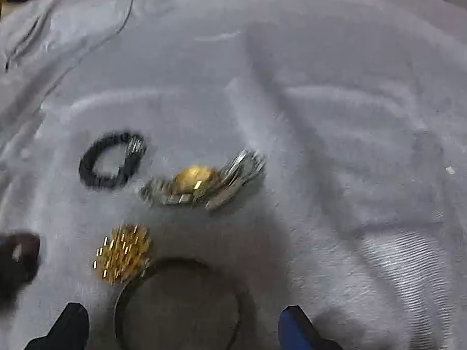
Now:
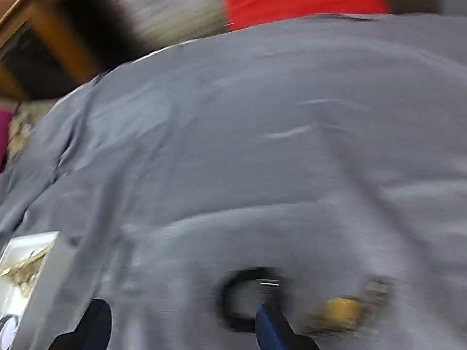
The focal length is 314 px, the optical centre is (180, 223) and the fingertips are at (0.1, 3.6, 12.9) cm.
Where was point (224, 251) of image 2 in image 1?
[111, 121]
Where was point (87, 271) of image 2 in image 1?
out of view
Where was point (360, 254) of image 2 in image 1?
[240, 133]
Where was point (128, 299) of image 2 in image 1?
[18, 163]
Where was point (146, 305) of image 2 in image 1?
[29, 168]
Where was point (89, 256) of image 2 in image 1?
[2, 125]
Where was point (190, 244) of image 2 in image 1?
[86, 117]
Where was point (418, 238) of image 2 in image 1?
[310, 130]
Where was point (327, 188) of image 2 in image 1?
[229, 78]
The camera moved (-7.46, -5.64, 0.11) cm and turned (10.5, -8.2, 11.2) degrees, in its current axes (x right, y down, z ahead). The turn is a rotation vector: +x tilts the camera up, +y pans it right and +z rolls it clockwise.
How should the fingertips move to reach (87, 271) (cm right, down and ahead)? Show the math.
Match in image 1: out of view, so can't triangulate
Depth ≈ 36.0 cm
Right of the camera ≈ -11.1 cm
Down from the camera ≈ 5.8 cm
From the fingertips = (right, down, depth) - fingertips = (-11.1, 5.8, 36.0) - (0.1, 3.6, 12.9) = (-11.2, 2.2, 23.1) cm
Is that point where the fingertips would close? no
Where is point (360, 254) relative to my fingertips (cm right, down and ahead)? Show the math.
Match in image 1: (240, 133)
Lens distortion: too large to triangulate
Depth ≈ 20.6 cm
Right of the camera ≈ 13.4 cm
Down from the camera ≈ 2.4 cm
From the fingertips = (right, down, depth) - fingertips = (13.4, 2.4, 20.6) - (0.1, 3.6, 12.9) = (13.3, -1.2, 7.7) cm
Is that point where the fingertips would close? no
